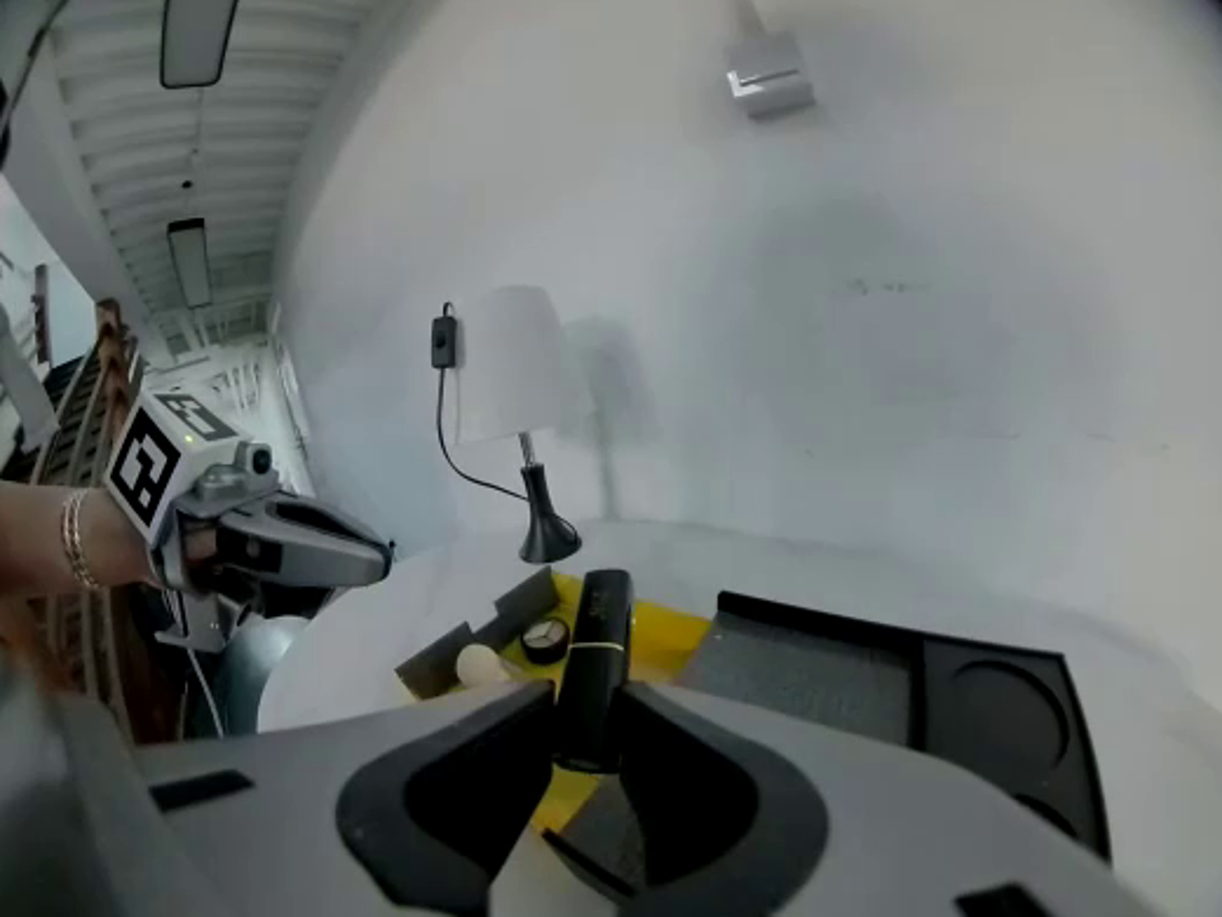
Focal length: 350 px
Hey, how wide's the slim black makeup tube? A rough figure will do.
2 centimeters
Please tell me the depth of the slim black makeup tube as seen from the camera.
(A) 135 centimeters
(B) 62 centimeters
(C) 28 centimeters
(D) 13 centimeters
D
In the real world, how long is the slim black makeup tube?
(A) 7 centimeters
(B) 1 centimeter
(C) 3 centimeters
(D) 16 centimeters
A
